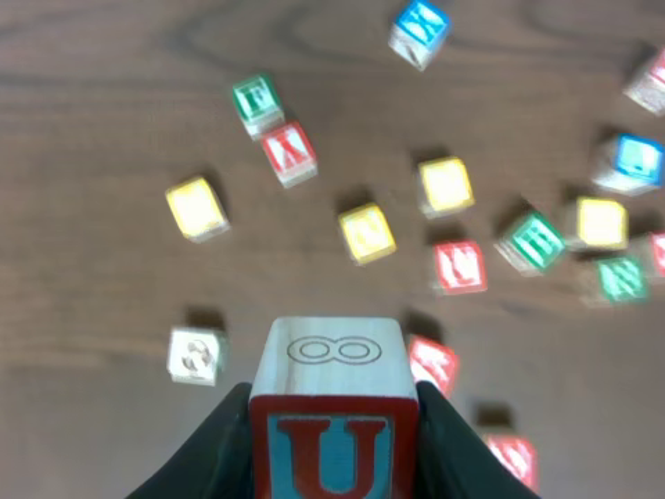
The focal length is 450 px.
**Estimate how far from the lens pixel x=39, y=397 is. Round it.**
13 inches

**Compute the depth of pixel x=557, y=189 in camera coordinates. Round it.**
14 inches

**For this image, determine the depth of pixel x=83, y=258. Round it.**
14 inches

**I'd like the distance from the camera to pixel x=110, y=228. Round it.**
14 inches

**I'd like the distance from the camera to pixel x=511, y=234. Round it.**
13 inches

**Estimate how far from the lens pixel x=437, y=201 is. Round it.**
13 inches

